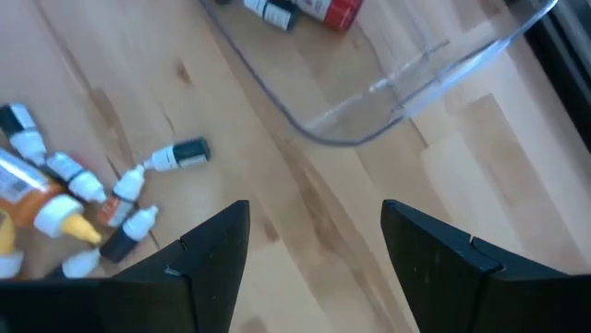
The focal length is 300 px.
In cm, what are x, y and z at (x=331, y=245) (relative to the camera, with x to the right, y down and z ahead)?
(3.1, 6.5, 24.7)

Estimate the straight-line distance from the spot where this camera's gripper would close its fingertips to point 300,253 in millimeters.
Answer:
145

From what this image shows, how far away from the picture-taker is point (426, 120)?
25.7 centimetres

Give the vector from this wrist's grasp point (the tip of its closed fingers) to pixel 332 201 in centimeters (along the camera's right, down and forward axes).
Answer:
(2.1, 1.0, 13.9)

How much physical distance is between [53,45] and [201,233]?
255 millimetres

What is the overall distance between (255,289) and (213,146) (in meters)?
0.120

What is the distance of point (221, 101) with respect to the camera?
24.4 cm

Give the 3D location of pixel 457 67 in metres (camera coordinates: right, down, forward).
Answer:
(0.142, -0.086, 0.260)

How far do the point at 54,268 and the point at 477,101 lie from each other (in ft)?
1.221

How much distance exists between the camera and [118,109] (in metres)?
0.238

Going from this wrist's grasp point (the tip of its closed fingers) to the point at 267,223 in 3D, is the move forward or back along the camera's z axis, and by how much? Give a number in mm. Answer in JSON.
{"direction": "forward", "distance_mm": 134}

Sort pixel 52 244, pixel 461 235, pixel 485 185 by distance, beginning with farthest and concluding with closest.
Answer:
pixel 485 185 > pixel 52 244 > pixel 461 235

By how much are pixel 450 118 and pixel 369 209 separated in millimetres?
106

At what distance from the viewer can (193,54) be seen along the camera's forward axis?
0.798ft

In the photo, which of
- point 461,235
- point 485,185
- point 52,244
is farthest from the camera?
point 485,185

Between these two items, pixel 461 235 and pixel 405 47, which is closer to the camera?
pixel 461 235

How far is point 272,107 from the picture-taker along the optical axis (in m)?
0.247

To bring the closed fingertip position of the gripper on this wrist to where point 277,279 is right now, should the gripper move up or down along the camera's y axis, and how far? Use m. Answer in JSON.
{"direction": "down", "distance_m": 0.073}

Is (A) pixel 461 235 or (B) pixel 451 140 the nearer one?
(A) pixel 461 235

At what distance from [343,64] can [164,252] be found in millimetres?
224

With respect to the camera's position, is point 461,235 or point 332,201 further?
point 332,201

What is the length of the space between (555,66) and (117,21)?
0.370m

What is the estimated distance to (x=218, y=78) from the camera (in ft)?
0.801

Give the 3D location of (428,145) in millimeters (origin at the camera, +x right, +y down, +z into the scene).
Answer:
(114, -17, 256)

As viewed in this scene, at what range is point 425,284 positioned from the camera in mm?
80

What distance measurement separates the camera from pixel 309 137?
24.9 cm

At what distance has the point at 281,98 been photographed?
0.248 meters
